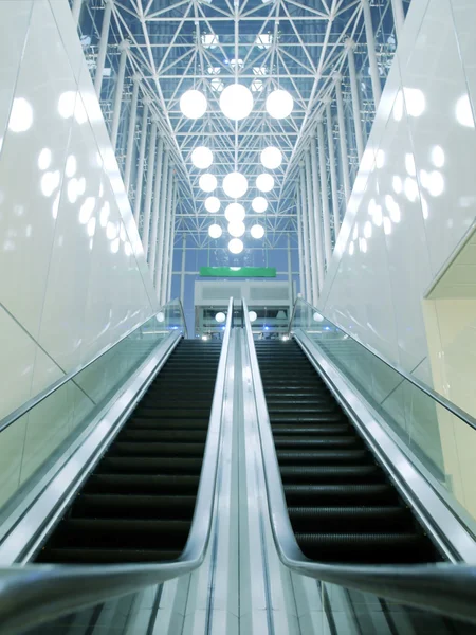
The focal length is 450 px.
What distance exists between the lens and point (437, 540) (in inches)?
121

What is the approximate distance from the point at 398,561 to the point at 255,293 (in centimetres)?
2209

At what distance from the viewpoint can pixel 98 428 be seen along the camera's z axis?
16.3 ft

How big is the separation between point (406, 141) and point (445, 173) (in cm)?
168

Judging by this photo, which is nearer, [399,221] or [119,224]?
[399,221]

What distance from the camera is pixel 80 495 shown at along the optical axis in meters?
3.85

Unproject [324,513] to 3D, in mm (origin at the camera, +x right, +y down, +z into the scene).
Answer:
(708, 1612, 3703)

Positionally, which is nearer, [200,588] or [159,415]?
[200,588]

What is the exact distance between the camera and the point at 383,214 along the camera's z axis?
26.1 feet

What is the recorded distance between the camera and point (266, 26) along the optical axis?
592 inches

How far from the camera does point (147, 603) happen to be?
1.83 meters

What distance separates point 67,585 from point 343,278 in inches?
417

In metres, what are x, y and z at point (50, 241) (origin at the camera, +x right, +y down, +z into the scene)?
(-2.28, -0.92, 5.47)

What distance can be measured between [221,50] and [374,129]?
9229 millimetres

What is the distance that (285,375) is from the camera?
26.2 ft

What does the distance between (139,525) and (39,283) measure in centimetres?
301

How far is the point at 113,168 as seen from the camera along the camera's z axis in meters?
8.89

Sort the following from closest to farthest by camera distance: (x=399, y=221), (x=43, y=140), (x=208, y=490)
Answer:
(x=208, y=490) → (x=43, y=140) → (x=399, y=221)

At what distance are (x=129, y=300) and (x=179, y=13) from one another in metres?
10.3

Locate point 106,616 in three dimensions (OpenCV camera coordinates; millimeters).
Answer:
(-408, 926, 1397)

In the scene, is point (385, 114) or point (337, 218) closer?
point (385, 114)

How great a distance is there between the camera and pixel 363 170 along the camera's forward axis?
955 cm

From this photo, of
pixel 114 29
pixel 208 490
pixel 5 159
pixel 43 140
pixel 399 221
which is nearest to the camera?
pixel 208 490
